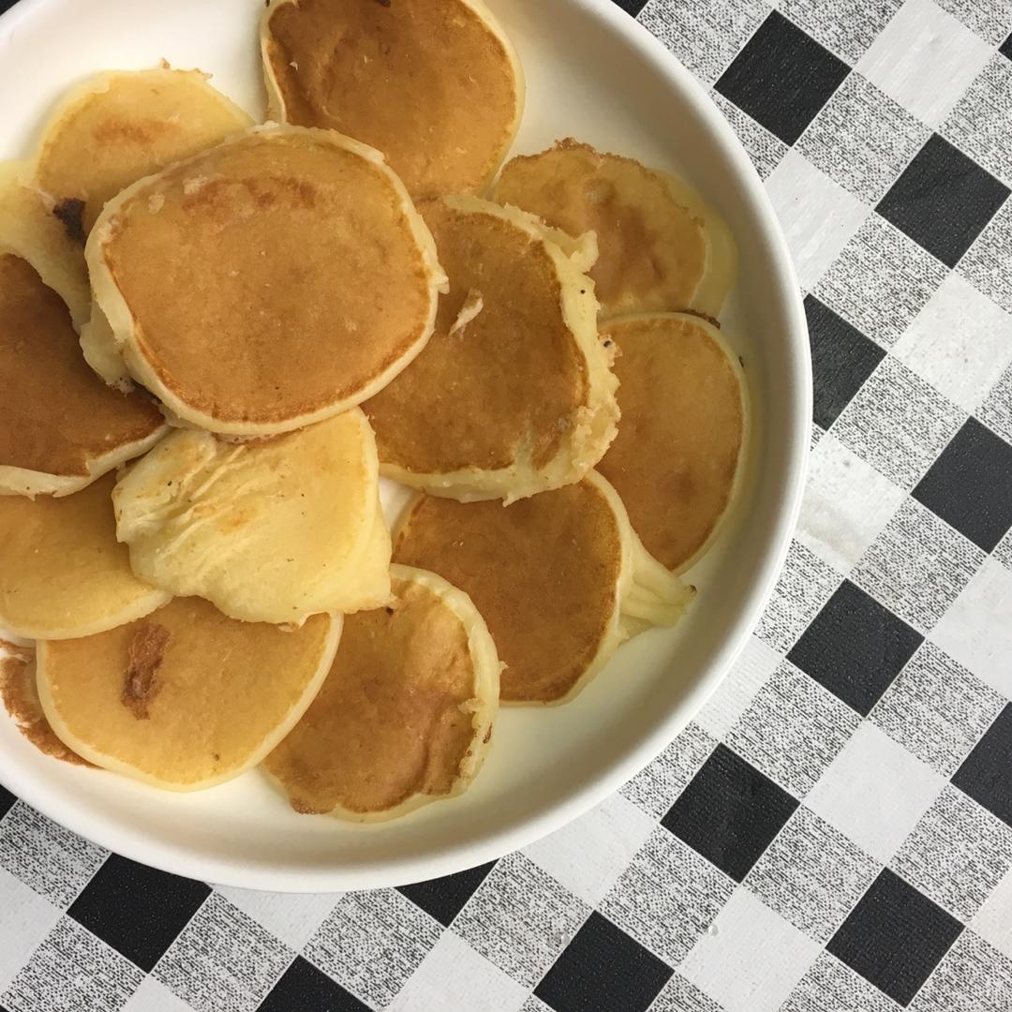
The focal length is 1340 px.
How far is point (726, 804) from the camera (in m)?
0.433
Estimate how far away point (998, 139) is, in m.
0.428
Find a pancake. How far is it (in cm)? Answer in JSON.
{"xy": [266, 280], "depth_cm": 35.8}
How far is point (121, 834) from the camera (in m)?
0.376
